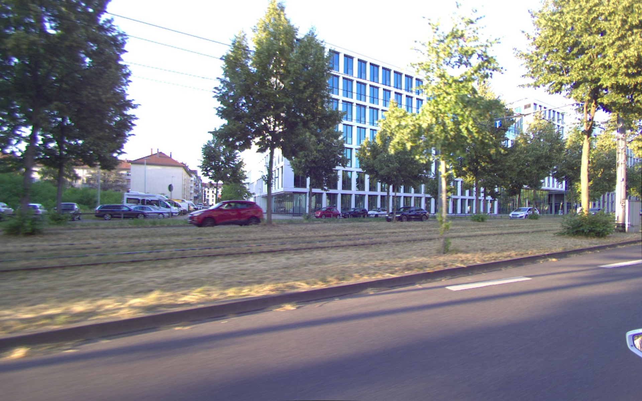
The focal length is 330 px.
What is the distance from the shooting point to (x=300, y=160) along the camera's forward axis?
2919cm

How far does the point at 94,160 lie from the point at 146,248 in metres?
19.5

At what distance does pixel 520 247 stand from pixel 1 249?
14234mm

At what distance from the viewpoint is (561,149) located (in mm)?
40196

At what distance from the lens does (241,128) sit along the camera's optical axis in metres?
16.7

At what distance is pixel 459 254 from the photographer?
797 centimetres

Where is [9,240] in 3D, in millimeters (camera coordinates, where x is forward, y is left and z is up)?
(10865, 10368, -1175)

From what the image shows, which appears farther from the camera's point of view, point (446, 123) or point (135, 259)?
point (446, 123)

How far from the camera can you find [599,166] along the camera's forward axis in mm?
45758

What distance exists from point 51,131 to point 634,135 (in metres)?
36.2

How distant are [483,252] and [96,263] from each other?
8994mm

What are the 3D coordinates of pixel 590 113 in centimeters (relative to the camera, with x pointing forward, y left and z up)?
(1431, -1161, 376)

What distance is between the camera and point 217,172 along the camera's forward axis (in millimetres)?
26310

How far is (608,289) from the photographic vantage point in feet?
19.2

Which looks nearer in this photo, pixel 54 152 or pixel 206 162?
pixel 54 152

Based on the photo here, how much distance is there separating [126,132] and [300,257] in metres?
10.9

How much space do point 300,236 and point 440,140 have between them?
23.6 feet

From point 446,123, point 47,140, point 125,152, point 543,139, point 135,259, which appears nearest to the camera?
point 135,259

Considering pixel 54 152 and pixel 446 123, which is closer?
pixel 446 123

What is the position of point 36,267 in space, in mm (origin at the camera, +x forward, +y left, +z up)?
(6722, 5847, -1262)

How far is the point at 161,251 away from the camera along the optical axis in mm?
8959

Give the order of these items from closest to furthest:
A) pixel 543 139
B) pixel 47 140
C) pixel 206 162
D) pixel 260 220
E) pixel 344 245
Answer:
pixel 344 245 < pixel 260 220 < pixel 47 140 < pixel 206 162 < pixel 543 139

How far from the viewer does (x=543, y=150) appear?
3238cm
